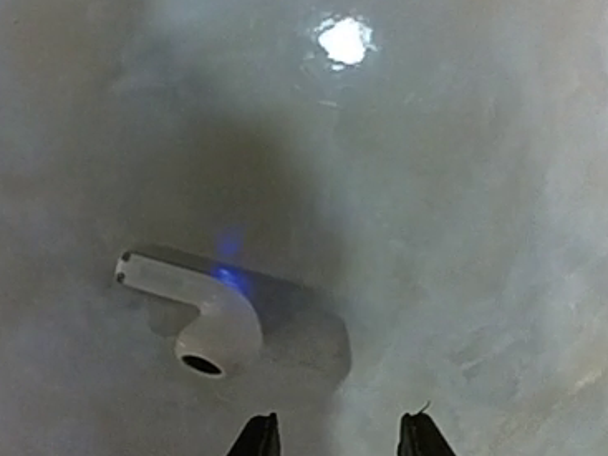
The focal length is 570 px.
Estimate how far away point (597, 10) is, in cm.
11.0
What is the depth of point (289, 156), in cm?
10.4
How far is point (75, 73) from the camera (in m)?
0.091
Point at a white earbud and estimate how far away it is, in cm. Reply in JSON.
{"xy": [221, 342], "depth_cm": 10.0}
